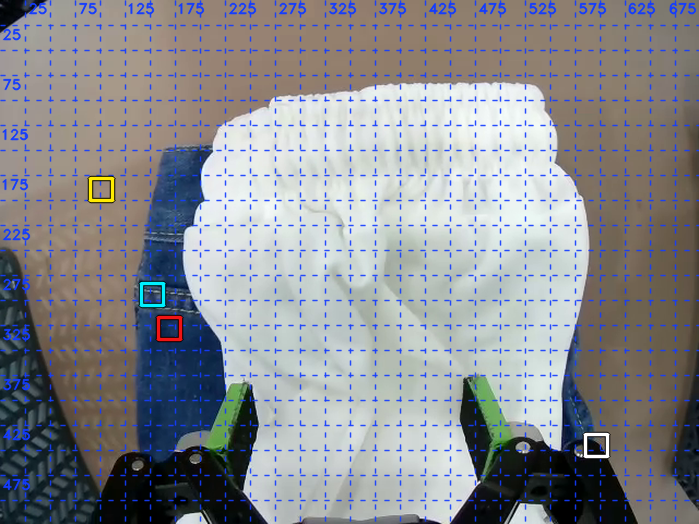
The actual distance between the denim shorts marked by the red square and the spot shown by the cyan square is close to 2 cm.
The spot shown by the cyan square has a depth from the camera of 17 cm.
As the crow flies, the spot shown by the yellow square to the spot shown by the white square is 25 cm.
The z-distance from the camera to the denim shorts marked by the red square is 17 cm.
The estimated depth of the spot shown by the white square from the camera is 9 cm.
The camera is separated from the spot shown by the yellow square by 19 cm.
